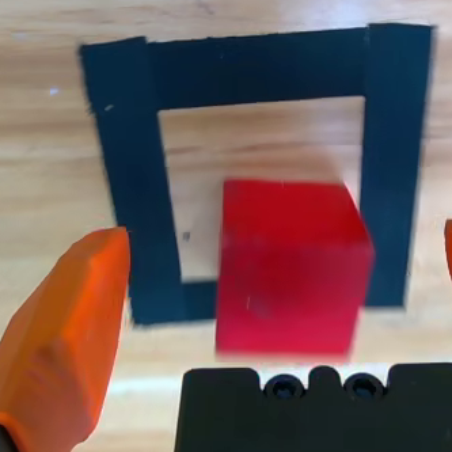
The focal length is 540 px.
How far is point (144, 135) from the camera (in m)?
0.165
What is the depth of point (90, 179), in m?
0.171
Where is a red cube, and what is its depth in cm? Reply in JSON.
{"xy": [297, 251], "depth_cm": 13.8}
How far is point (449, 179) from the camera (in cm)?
17.5
